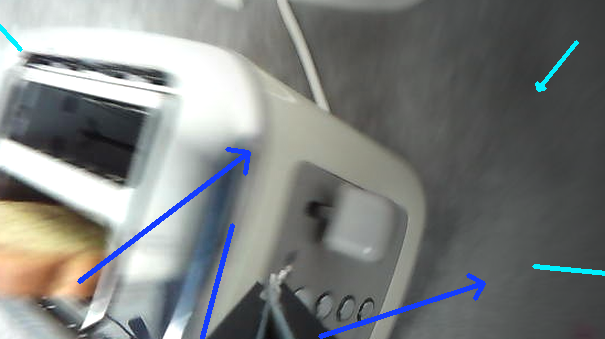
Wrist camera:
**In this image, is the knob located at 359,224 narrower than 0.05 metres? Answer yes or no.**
yes

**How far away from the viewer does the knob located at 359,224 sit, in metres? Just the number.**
0.194

